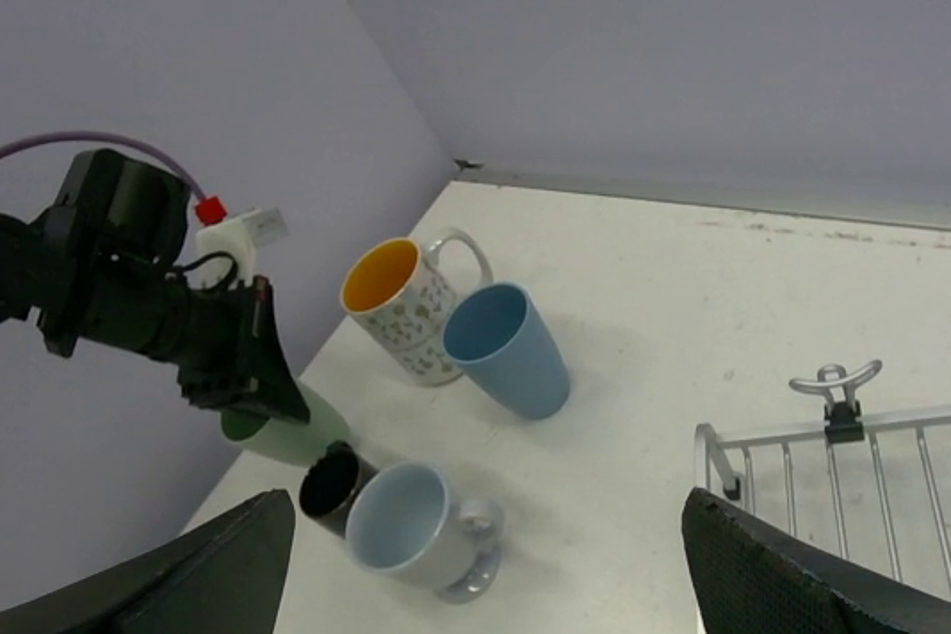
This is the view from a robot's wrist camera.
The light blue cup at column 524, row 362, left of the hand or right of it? Right.
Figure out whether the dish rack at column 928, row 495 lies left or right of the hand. Right.
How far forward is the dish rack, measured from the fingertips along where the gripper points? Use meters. 0.144 m.
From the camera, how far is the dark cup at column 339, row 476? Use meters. 0.571 m.
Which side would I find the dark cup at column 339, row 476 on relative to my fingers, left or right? Left.
